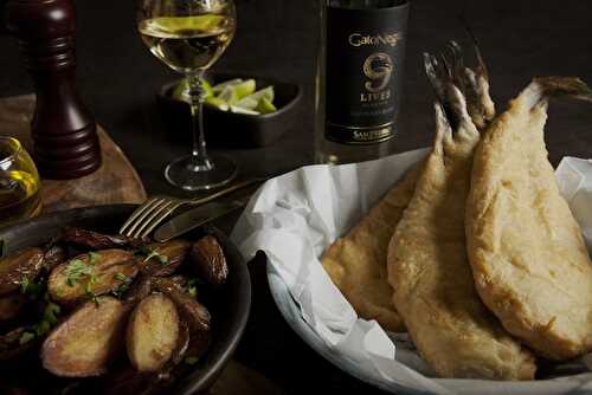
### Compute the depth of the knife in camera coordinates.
31.8 inches

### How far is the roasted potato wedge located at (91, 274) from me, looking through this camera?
27.8 inches

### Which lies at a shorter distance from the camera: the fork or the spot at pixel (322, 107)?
the fork

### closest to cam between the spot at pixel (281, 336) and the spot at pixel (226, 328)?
the spot at pixel (226, 328)

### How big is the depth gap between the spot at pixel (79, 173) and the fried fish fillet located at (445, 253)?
8.8 inches

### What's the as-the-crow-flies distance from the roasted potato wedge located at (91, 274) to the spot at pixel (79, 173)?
12.6 inches

